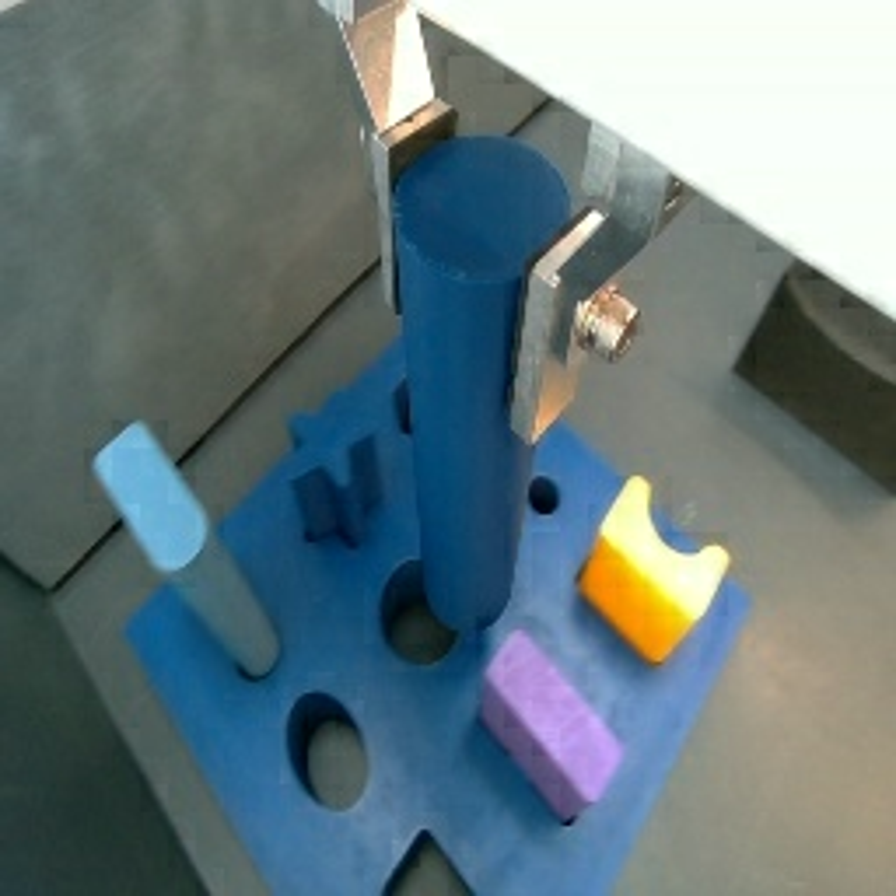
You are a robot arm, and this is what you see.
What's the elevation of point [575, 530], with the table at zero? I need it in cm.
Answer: Relative to the table, the height of point [575, 530] is 5.0 centimeters.
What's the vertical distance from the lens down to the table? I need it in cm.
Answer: The camera is 31.8 centimeters above the table.
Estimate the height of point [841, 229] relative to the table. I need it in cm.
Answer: Relative to the table, the height of point [841, 229] is 27.6 centimeters.
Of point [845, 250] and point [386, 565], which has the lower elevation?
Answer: The one that's lower is point [386, 565].
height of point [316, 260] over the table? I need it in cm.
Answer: Measured up from the table, point [316, 260] is at 2.7 centimeters.
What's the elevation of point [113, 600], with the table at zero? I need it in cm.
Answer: Relative to the table, the height of point [113, 600] is 0.0 centimeters.
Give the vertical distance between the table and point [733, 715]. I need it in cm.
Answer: Relative to the table, the height of point [733, 715] is 0.0 centimeters.
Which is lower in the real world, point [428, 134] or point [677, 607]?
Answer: Of point [428, 134] and point [677, 607], point [677, 607] is lower.
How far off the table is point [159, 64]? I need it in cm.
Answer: Point [159, 64] is 12.5 centimeters above the table.
